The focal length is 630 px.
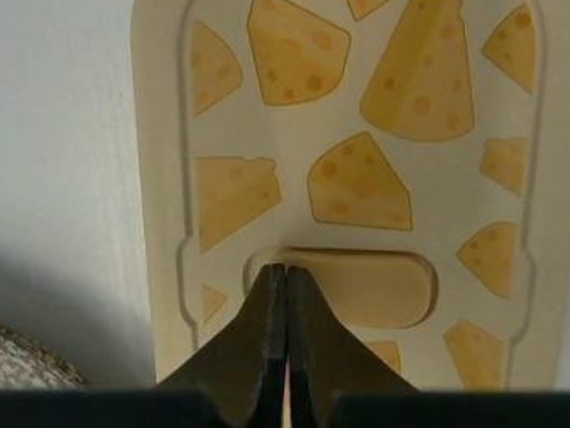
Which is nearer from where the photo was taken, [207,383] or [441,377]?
[207,383]

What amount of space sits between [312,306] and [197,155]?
0.051m

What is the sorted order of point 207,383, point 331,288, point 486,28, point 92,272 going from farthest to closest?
point 92,272, point 331,288, point 486,28, point 207,383

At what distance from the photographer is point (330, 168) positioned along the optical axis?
14.4 centimetres

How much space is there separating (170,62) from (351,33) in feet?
0.134

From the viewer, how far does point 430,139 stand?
139 millimetres

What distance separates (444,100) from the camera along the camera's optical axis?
136mm

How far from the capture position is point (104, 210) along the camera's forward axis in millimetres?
208

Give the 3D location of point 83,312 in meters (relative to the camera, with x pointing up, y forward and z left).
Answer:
(-0.034, 0.223, 0.071)

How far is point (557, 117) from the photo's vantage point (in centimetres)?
13.6

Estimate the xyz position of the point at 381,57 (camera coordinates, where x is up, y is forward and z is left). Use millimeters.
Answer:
(34, 135, -21)

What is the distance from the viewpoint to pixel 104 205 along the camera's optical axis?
0.208m

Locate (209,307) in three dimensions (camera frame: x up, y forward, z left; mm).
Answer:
(-23, 159, 19)

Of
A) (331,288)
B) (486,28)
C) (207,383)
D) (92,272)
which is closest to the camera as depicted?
(207,383)

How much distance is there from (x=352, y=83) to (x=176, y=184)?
4.8 centimetres

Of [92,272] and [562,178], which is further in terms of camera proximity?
[92,272]

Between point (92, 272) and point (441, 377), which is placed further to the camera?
point (92, 272)

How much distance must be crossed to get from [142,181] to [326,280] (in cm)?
5.0

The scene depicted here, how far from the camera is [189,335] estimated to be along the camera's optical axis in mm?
162

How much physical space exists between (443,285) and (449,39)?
5.7 cm

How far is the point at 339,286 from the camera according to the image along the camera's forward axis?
0.498ft

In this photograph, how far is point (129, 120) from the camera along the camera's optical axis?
0.197 m

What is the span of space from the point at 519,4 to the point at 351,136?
4.4 cm
